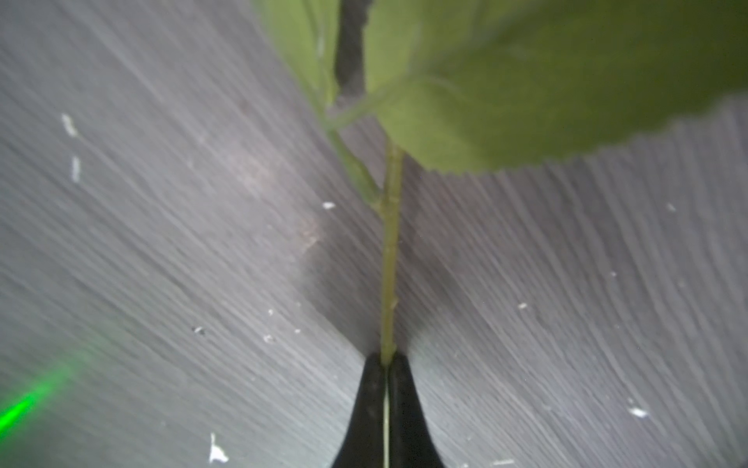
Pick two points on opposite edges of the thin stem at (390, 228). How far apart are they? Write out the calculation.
Real span: about 6.7 cm
Edge pixels: (385, 367), (394, 143)
Span in pixels = sqrt((394 - 385)^2 + (367 - 143)^2) = 224 px
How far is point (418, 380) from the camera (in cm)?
10.0
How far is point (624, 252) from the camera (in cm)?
7.9
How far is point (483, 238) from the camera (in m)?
0.08
